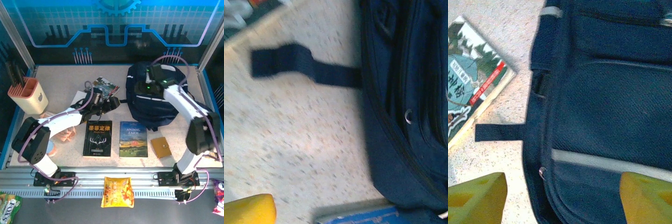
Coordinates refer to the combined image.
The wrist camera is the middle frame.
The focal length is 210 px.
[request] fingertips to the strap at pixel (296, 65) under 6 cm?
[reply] No.
